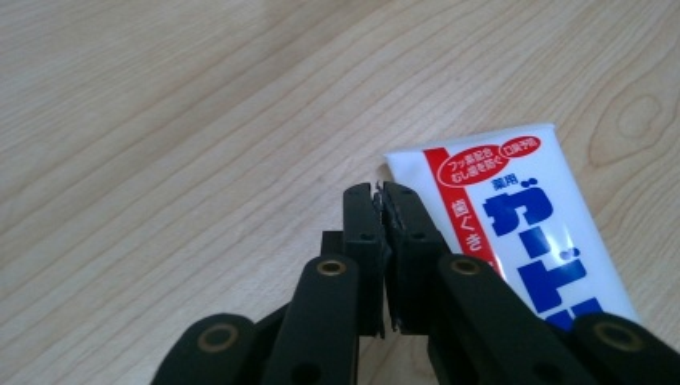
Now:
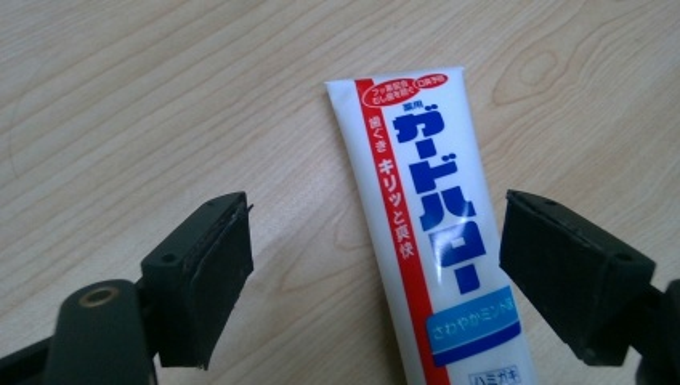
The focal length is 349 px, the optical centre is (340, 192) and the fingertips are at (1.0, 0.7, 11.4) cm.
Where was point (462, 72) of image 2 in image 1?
[554, 131]
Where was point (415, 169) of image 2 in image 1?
[526, 272]
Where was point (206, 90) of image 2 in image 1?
[237, 170]
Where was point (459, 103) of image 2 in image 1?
[563, 174]
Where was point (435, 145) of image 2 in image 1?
[546, 236]
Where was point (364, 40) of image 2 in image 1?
[423, 97]
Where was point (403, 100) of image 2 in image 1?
[490, 175]
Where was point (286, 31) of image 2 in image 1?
[329, 92]
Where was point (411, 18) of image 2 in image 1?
[475, 67]
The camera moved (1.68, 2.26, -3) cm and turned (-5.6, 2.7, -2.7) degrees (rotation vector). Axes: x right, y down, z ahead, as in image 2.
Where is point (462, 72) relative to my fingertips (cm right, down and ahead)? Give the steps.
Match in image 1: (554, 131)
Lens distortion: small
Without the rotation = (554, 131) rotated by (5.6, -2.7, 2.7) degrees = (539, 107)
Shift in x = 539 − 462 = 77 px
Pixels from centre = 539 − 340 = 199 px
Depth = (focal length × move right − pixels from centre × move ahead) / shift = (349 × 1.68 − 199 × (-3)) / 77 = (586.32 − (-597)) / 77 = 1183.32 / 77 = 15.4 cm
Right of the camera = (x − centre x) × depth / focal length = (462 − 340) × 15.4 / 349 = 5.4 cm
Down from the camera = (y − centre y) × depth / focal length = (72 − 192) × 15.4 / 349 = -5.3 cm
Offset = (right, down, depth) − fingertips = (5.4, -5.3, 15.4) − (1.0, 0.7, 11.4) = (4.4, -6.0, 4.0) cm
Between the fingers? no
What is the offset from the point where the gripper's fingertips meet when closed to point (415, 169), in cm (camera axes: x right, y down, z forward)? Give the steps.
Match in image 1: (526, 272)
Lens distortion: small
Without the rotation = (526, 272) rotated by (5.6, -2.7, 2.7) degrees = (499, 243)
Shift in x = 499 − 415 = 84 px
Pixels from centre = 499 − 340 = 159 px
Depth = (focal length × move right − pixels from centre × move ahead) / shift = (349 × 1.68 − 159 × (-3)) / 84 = (586.32 − (-477)) / 84 = 1063.32 / 84 = 12.7 cm
Right of the camera = (x − centre x) × depth / focal length = (415 − 340) × 12.7 / 349 = 2.7 cm
Down from the camera = (y − centre y) × depth / focal length = (169 − 192) × 12.7 / 349 = -0.8 cm
Offset = (right, down, depth) − fingertips = (2.7, -0.8, 12.7) − (1.0, 0.7, 11.4) = (1.7, -1.5, 1.3) cm
Between the fingers? no
